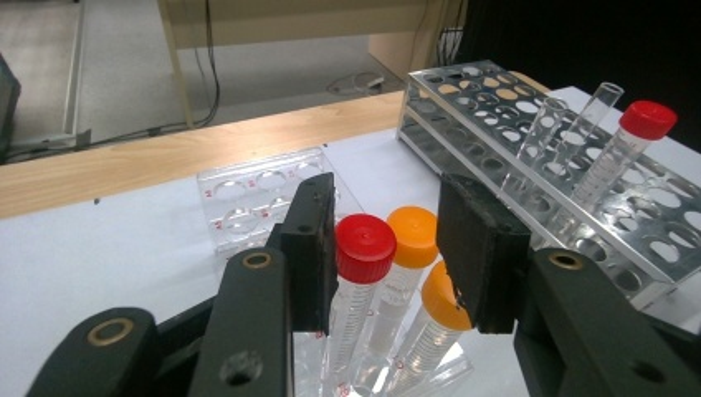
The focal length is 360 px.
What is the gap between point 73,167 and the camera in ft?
1.09

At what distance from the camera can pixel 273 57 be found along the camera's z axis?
84.01 inches

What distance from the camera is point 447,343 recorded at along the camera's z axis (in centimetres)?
12.2

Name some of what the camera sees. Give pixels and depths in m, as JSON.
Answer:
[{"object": "red-capped tube", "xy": [361, 255], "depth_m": 0.107}]

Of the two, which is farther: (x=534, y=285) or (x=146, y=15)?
(x=146, y=15)

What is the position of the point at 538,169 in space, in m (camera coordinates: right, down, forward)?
(0.127, -0.020, 0.242)

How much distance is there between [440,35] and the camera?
5.547 feet

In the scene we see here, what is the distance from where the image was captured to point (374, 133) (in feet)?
1.25

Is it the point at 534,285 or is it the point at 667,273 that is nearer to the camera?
the point at 534,285

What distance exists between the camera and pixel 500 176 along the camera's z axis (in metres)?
0.27

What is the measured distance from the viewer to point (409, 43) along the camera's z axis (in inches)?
71.50

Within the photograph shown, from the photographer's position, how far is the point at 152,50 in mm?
2063

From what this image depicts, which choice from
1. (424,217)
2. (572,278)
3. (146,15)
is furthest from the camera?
(146,15)

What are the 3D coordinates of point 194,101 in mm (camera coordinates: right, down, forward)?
(-727, -452, 1667)

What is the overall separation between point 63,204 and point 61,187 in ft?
0.08

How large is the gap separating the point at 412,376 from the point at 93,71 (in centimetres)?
226.5

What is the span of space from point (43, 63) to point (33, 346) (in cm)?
228.6
